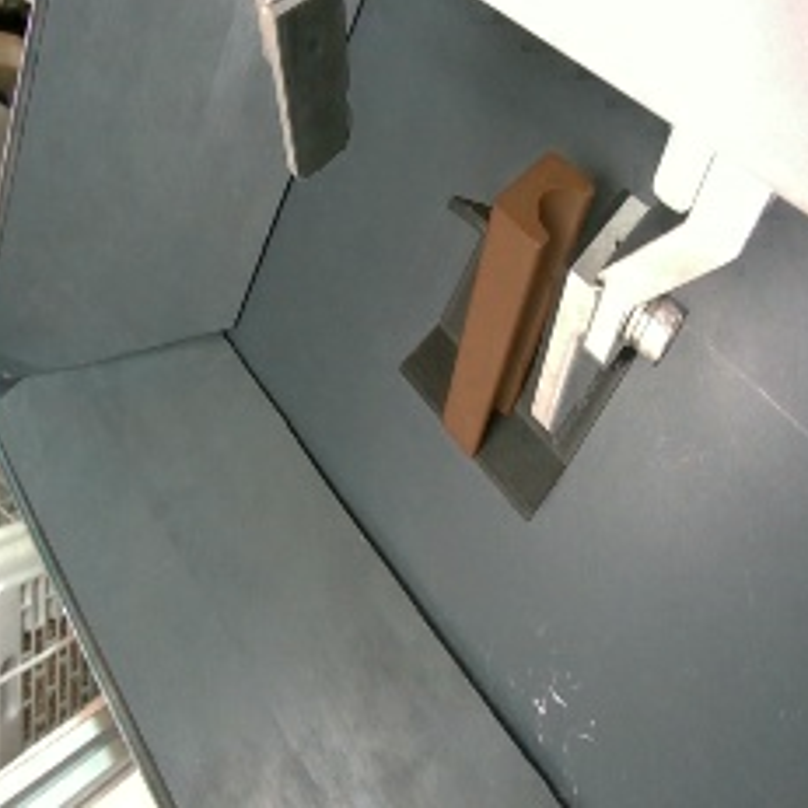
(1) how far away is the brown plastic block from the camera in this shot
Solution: 24.4 centimetres
